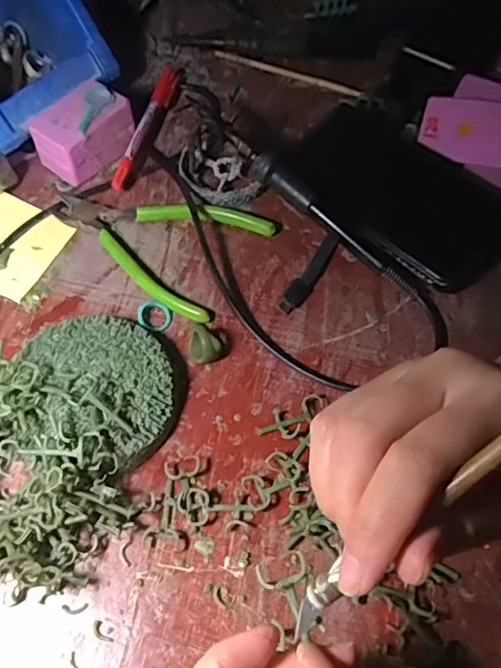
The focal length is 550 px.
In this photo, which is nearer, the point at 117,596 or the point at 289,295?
the point at 117,596

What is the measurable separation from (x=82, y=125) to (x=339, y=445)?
0.33 m

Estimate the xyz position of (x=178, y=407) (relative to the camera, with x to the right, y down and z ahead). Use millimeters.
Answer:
(-45, 48, 333)

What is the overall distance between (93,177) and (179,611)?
1.073 feet

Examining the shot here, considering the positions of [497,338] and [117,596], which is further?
[497,338]

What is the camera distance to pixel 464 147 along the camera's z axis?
43.2 cm

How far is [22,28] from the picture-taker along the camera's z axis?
0.51 m

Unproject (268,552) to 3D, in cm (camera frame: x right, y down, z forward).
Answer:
(1.0, 12.2, 29.1)

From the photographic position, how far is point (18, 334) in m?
0.36

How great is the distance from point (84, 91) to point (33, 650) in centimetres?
38.3

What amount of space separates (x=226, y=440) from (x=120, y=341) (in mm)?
89

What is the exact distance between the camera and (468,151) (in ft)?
1.42

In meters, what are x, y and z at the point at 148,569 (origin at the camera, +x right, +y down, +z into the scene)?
(-0.056, 0.130, 0.284)

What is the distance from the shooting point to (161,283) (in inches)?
15.42

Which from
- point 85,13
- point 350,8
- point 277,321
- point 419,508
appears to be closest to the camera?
point 419,508

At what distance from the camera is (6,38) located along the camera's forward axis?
50.5 centimetres

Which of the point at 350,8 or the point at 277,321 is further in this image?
the point at 350,8

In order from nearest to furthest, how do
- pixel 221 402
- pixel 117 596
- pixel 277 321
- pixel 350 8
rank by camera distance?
pixel 117 596 < pixel 221 402 < pixel 277 321 < pixel 350 8

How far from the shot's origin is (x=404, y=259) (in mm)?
392

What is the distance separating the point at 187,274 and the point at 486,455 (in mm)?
268

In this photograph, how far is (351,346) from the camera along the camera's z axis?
364 millimetres

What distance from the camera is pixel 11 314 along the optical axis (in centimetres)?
37.3

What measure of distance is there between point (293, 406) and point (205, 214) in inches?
6.50
